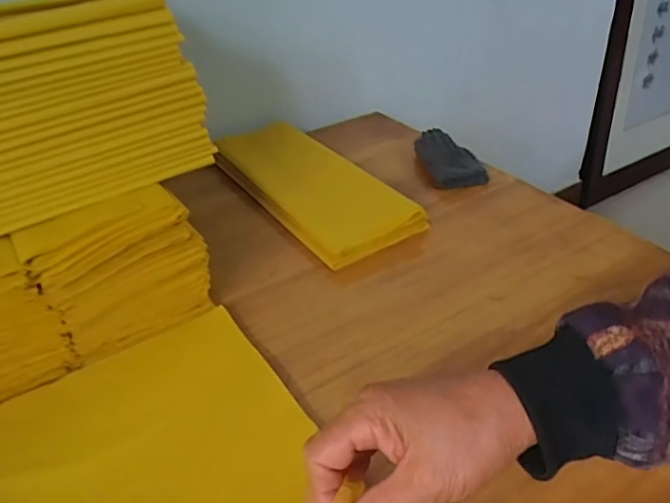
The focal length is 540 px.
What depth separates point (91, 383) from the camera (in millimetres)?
431

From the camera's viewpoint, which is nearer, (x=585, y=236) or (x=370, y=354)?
(x=370, y=354)

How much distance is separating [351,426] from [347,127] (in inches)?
24.18

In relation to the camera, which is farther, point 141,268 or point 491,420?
point 141,268

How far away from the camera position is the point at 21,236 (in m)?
0.419

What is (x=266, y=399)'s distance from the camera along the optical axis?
0.406 m

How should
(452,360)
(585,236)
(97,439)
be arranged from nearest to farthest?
1. (97,439)
2. (452,360)
3. (585,236)

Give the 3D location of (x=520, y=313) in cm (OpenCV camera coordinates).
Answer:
(16.1, 5.4, 47.0)

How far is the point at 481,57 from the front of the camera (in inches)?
46.14

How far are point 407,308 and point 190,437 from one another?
0.700 ft

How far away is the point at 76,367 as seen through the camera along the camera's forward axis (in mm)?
451

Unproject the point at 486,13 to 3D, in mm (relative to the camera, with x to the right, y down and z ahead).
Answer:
(292, -458, 1046)

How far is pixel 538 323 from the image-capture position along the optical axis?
0.461 m

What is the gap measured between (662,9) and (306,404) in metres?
1.366

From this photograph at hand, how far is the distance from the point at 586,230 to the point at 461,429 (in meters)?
0.377

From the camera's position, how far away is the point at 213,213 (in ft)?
2.173

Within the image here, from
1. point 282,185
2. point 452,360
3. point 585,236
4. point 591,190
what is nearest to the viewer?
point 452,360

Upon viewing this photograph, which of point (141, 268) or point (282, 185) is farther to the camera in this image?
point (282, 185)

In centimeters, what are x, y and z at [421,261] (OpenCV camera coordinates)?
(8.7, 1.0, 54.5)

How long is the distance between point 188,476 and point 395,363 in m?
0.178

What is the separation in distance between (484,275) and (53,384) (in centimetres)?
38.9

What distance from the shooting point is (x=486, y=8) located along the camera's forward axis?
102.7 cm

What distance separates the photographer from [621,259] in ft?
1.692
